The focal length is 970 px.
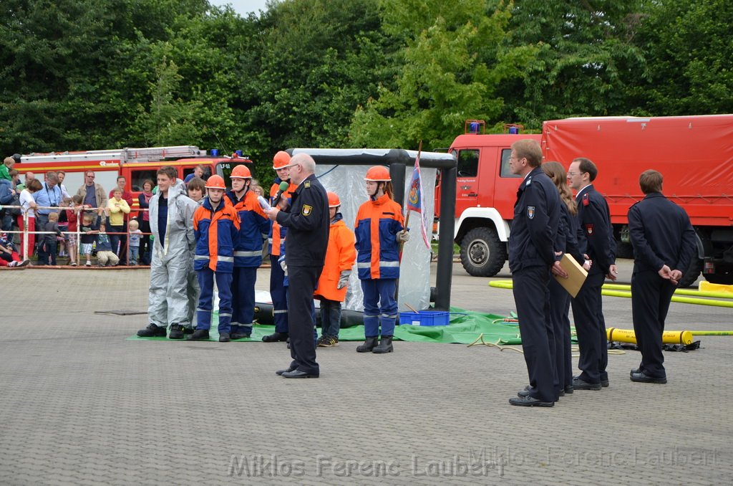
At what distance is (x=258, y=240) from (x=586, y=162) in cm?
431

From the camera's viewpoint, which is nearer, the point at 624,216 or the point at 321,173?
the point at 321,173

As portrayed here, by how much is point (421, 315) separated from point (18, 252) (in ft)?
39.3

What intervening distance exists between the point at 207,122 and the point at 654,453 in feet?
116

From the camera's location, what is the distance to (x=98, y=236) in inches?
843

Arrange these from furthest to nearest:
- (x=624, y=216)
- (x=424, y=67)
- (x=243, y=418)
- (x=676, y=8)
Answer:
(x=676, y=8), (x=424, y=67), (x=624, y=216), (x=243, y=418)

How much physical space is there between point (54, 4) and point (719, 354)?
1318 inches

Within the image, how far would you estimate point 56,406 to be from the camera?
23.3 feet

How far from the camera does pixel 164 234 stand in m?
11.5

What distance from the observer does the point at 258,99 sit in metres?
42.4

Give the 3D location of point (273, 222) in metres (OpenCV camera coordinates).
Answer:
(-1.10, -0.24, 11.46)

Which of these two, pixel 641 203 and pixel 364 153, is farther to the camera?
pixel 364 153

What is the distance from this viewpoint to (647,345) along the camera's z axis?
28.4ft

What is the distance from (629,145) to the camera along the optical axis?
20078 mm

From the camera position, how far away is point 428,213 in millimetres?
13906

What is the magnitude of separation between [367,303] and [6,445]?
519 centimetres

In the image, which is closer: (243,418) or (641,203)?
(243,418)

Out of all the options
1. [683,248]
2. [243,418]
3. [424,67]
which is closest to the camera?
[243,418]

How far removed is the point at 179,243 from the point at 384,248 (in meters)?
2.58

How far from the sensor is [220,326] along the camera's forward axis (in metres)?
11.3

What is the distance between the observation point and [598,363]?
840 centimetres

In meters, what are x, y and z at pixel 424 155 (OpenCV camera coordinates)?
(0.80, -1.19, 13.31)

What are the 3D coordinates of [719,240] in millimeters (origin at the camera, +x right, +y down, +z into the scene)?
(6922, -49, 19047)
